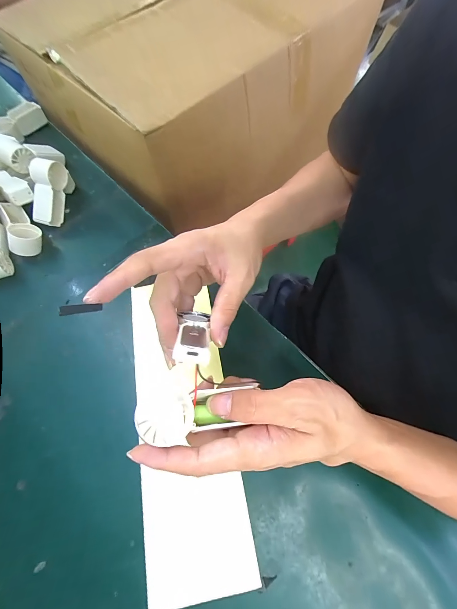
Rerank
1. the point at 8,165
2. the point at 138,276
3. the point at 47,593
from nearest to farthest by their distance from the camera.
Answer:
1. the point at 138,276
2. the point at 47,593
3. the point at 8,165

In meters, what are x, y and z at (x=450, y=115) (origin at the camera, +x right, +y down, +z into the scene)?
(0.170, -0.145, 0.210)

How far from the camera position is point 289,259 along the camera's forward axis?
1.927 ft

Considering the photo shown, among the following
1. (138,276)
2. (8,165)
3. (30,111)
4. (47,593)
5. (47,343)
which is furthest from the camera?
(30,111)

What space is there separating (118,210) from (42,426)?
33.1 cm

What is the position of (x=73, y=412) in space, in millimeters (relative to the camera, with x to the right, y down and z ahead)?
(-186, 130, 330)

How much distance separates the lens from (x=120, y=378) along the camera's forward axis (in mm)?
352

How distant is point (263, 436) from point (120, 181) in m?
0.551

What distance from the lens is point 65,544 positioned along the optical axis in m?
0.280

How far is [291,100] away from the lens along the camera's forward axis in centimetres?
48.6

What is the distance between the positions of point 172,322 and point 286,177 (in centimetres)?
53.4

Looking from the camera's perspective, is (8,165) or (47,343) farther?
(8,165)

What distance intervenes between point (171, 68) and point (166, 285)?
0.566 m

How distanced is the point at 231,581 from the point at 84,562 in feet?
0.484

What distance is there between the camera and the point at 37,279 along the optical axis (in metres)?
0.407

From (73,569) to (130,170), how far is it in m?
0.538

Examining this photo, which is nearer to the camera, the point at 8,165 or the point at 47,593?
the point at 47,593

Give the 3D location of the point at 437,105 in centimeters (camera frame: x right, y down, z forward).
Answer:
(16.5, -15.7, 21.7)

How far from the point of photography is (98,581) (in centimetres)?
26.9

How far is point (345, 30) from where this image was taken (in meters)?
0.475

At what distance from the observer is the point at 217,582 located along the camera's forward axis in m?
0.274

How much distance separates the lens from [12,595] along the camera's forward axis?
264 mm

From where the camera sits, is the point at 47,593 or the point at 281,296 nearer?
the point at 47,593
